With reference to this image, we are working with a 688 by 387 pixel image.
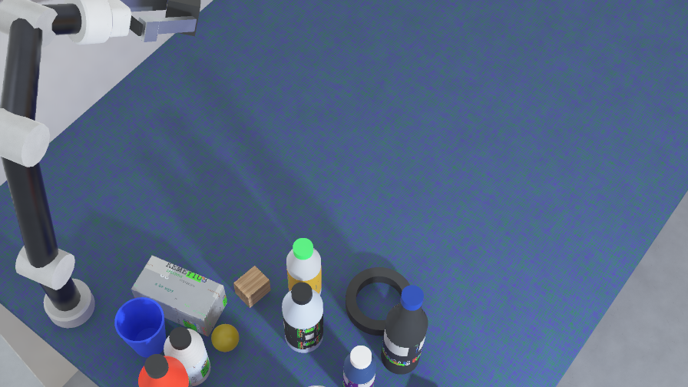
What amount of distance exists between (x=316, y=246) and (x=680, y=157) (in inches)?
26.41

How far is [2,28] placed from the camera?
1215 millimetres

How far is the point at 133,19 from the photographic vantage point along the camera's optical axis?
4.280ft

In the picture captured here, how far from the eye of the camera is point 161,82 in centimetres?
164.6

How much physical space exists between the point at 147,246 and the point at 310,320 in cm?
34.8

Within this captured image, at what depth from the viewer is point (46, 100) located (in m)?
1.50

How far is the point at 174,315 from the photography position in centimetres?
137.6

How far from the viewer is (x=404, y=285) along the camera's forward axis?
4.658 feet

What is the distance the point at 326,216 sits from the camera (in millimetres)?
1509

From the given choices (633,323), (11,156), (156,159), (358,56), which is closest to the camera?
(11,156)

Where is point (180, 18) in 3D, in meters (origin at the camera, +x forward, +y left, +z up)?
(1.349, 0.249, 0.265)

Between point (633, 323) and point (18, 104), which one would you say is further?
point (633, 323)

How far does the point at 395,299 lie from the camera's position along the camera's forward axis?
4.703 feet

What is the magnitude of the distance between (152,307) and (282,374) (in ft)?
0.73

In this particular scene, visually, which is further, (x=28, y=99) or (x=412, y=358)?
(x=412, y=358)

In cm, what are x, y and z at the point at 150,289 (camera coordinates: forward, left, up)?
(136.1, 29.7, -14.8)

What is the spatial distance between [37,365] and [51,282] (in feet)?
2.70
